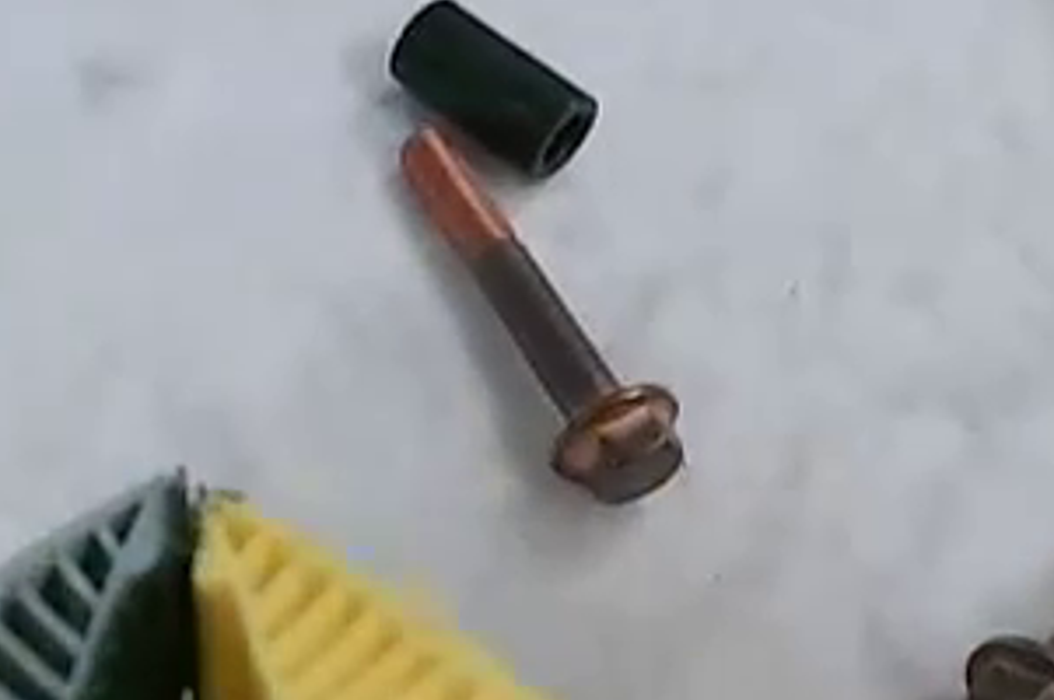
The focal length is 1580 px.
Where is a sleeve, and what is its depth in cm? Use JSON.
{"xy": [498, 85], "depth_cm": 29.1}
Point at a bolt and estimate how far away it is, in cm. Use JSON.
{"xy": [544, 327], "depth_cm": 26.2}
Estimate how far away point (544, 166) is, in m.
0.292
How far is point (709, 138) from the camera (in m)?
0.299
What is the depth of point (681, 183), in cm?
29.3
